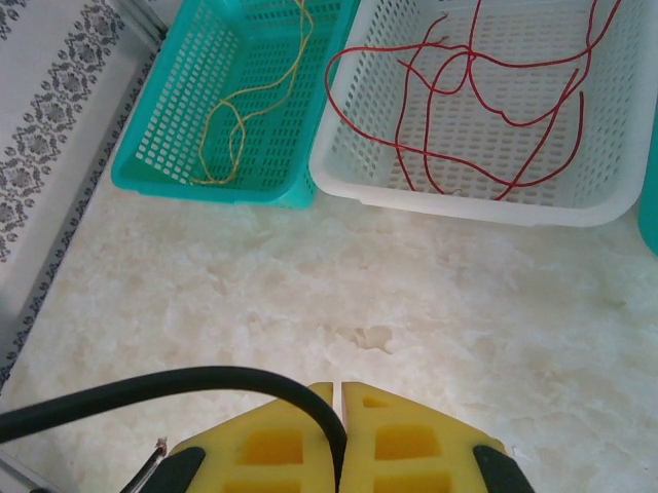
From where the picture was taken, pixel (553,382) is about 35 cm away.
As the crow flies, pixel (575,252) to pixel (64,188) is 76 cm.
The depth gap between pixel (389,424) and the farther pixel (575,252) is 30 cm.
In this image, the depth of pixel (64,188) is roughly 69 cm.
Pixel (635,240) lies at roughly 36 cm from the camera.
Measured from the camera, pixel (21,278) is 65 cm away.
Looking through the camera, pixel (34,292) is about 67 cm away.
